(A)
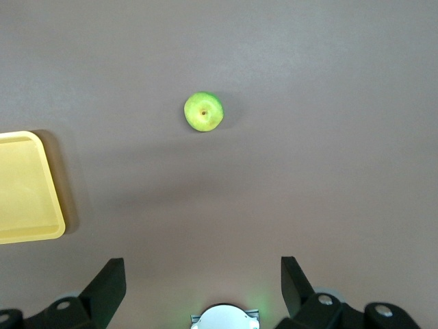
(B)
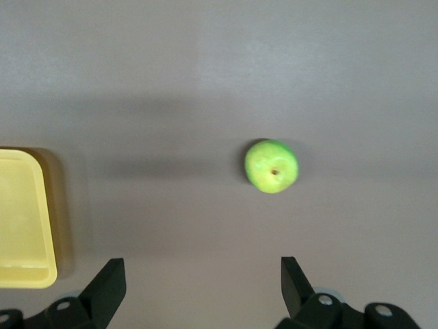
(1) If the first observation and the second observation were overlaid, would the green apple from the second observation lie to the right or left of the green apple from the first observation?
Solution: right
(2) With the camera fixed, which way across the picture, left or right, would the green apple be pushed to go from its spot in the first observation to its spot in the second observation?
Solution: right
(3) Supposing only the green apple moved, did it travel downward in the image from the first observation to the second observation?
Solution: yes
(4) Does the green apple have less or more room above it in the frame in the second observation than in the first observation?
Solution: more
